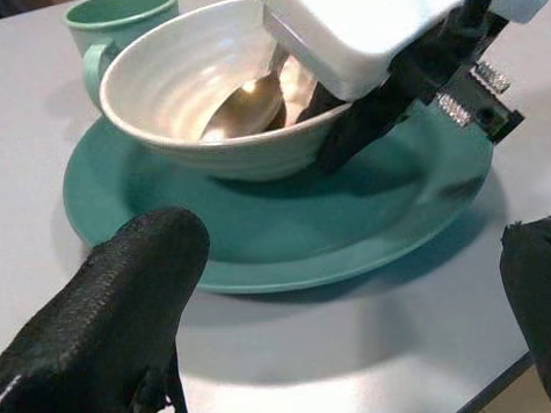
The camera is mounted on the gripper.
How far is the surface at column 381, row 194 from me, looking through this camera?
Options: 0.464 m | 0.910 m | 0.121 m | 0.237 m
0.237 m
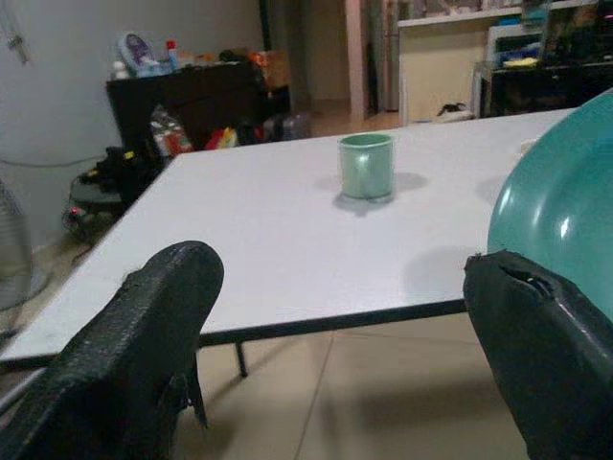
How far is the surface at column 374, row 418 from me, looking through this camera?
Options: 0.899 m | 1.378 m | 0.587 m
0.899 m
